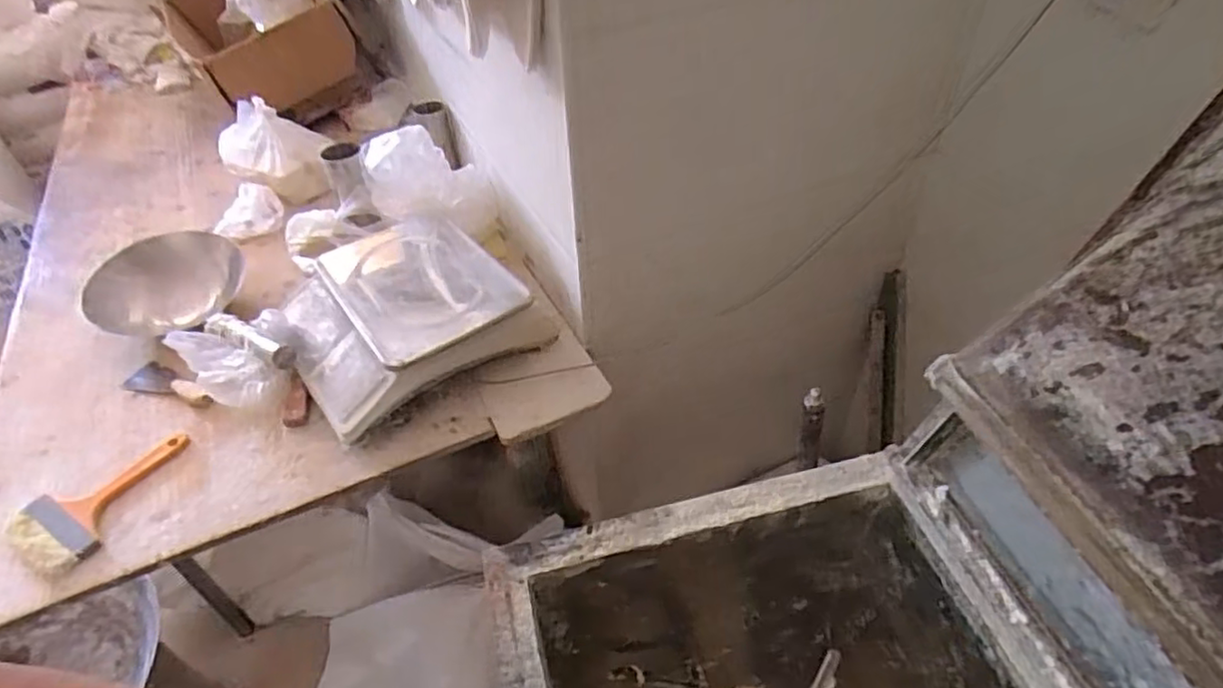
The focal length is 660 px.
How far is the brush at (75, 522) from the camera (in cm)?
82.7
